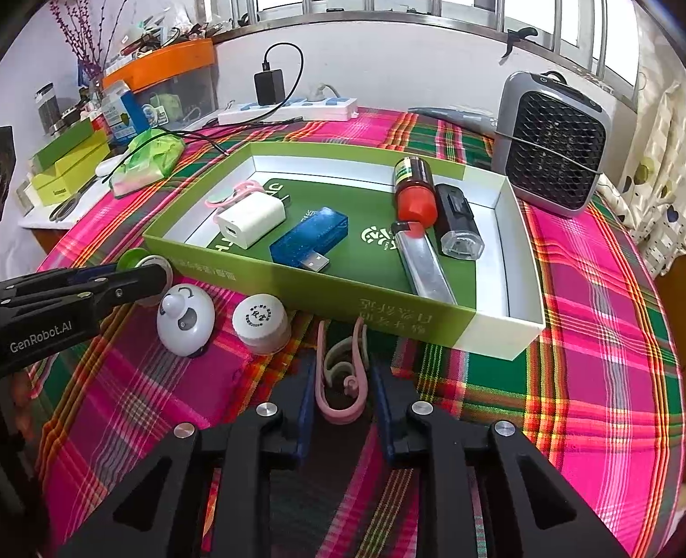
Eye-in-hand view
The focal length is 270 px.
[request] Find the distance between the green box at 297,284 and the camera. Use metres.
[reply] 0.129
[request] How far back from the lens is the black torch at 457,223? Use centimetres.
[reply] 16.3
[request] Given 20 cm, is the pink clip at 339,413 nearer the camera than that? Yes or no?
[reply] Yes.
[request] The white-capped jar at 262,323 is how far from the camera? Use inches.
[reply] 4.8
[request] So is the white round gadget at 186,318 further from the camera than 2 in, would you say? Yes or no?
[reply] Yes.
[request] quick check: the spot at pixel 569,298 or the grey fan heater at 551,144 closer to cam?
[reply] spot at pixel 569,298
